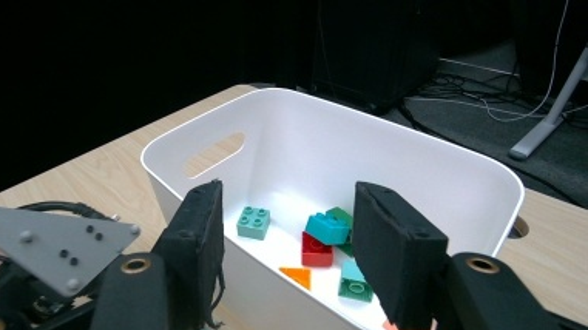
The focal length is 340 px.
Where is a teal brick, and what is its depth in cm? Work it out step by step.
Location: (253, 221)
Edge pixels: (250, 238), (256, 206)
Size in the image = √((256 - 250)² + (238 - 206)²) = 33 px
Actual size ≈ 3.8 cm
Distance from the camera = focal length × actual size / size in the image = 340 × 3.8 / 33 = 39.2 cm
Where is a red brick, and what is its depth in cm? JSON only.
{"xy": [315, 252], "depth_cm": 34.7}
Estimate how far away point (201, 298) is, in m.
0.073
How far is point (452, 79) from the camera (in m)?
2.114
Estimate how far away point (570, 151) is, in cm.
149.2
